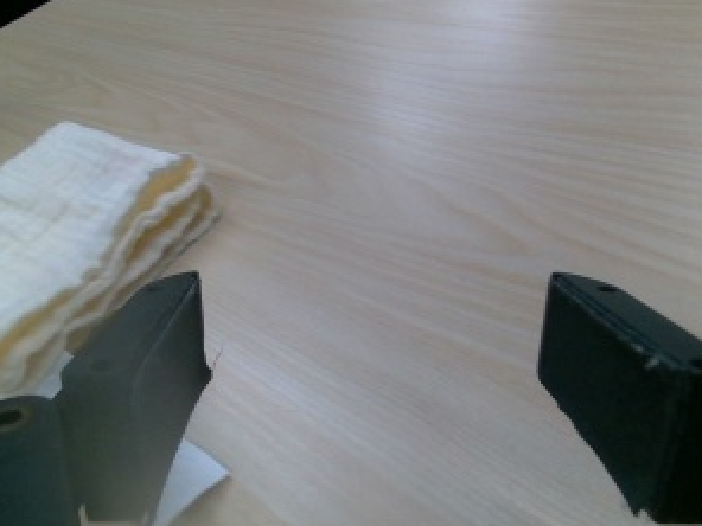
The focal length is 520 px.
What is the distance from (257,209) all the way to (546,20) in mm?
216

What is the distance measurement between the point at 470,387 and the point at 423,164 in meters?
0.119

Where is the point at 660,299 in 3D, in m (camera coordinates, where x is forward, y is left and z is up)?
(0.180, -0.105, -0.013)

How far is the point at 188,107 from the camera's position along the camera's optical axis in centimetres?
33.5

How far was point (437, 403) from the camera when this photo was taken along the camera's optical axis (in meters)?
0.168

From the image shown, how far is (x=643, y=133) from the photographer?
23.7cm

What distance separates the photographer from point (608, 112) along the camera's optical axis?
0.251 meters

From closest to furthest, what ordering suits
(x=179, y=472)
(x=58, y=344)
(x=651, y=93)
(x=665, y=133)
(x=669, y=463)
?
(x=669, y=463) → (x=179, y=472) → (x=58, y=344) → (x=665, y=133) → (x=651, y=93)

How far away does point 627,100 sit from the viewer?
10.01 inches

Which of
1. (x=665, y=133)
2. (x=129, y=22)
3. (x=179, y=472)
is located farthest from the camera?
(x=129, y=22)

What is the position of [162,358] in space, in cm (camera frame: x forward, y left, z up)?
(7.7, 2.9, -1.5)

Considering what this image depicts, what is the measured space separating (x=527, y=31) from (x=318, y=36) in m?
0.140

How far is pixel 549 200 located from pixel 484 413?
101 mm

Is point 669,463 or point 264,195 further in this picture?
point 264,195

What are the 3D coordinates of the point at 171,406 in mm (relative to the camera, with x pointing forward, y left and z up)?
(80, 28, -23)

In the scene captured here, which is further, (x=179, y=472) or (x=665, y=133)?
(x=665, y=133)

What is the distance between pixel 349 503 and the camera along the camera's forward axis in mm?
152

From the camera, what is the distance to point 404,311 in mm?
196

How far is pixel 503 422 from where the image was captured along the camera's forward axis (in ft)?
0.527

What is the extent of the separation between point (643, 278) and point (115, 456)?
18.2cm

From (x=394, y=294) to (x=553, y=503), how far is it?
8.9cm

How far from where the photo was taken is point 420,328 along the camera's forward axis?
18.9 centimetres
